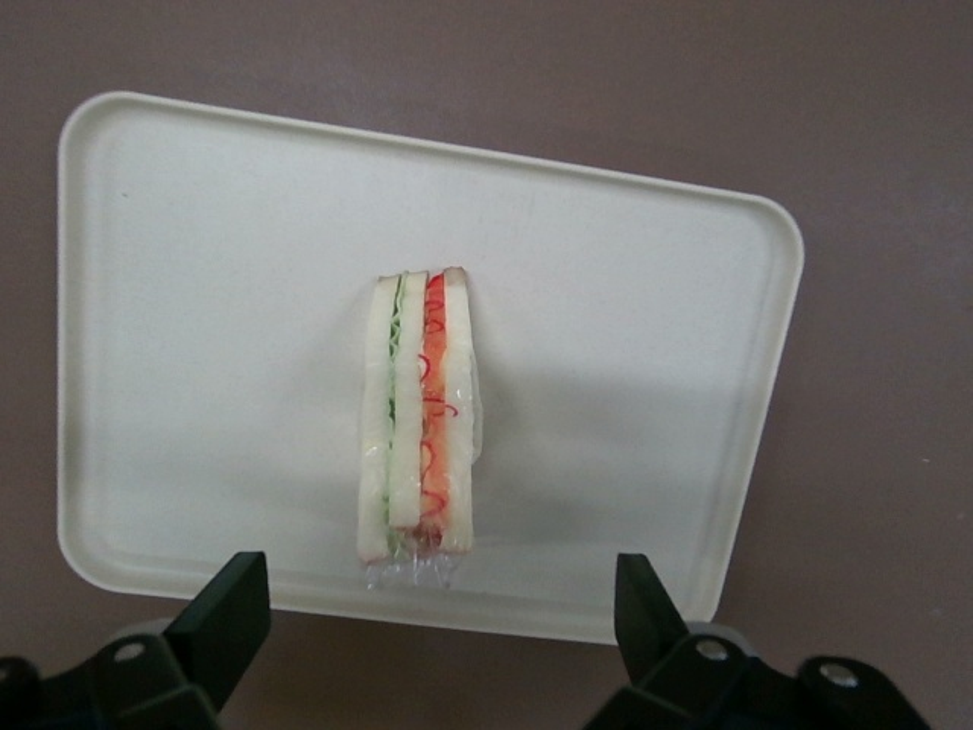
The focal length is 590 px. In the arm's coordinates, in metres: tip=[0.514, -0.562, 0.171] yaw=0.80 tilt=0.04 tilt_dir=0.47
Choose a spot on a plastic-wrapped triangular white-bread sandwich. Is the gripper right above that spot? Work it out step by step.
Plastic-wrapped triangular white-bread sandwich: at (420, 403)
Spot straight below the gripper: (452, 458)
Error right in the image ≈ -0.015 m
Error up in the image ≈ 0.021 m
Image right, in the arm's axes = (cos(yaw), sin(yaw)) = (cos(0.80), sin(0.80)) = (0.697, 0.717)
Image up, in the arm's axes = (-sin(yaw), cos(yaw)) = (-0.717, 0.697)
Move = error right × image right + error up × image up = -0.015 × (0.697, 0.717) + 0.021 × (-0.717, 0.697) = (-0.026, 0.004) m
Target = tip + move = (0.514, -0.562) + (-0.026, 0.004) = (0.488, -0.558) m
Distance to move = √((-0.026)² + 0.004²) = 0.026 m
Lined up (within 0.02 m)? 0.026 ≥ 0.02, so no
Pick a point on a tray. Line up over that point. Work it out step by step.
Tray: at (228, 236)
Spot straight below the gripper: (452, 458)
Error right in the image ≈ -0.115 m
Error up in the image ≈ 0.097 m
Image right, in the arm's axes = (cos(yaw), sin(yaw)) = (cos(0.80), sin(0.80)) = (0.697, 0.717)
Image up, in the arm's axes = (-sin(yaw), cos(yaw)) = (-0.717, 0.697)
Move = error right × image right + error up × image up = -0.115 × (0.697, 0.717) + 0.097 × (-0.717, 0.697) = (-0.150, -0.015) m
Target = tip + move = (0.514, -0.562) + (-0.150, -0.015) = (0.364, -0.577) m
Distance to move = √((-0.150)² + (-0.015)²) = 0.151 m
Lined up to begin with (within 0.02 m)? 0.151 ≥ 0.02, so no
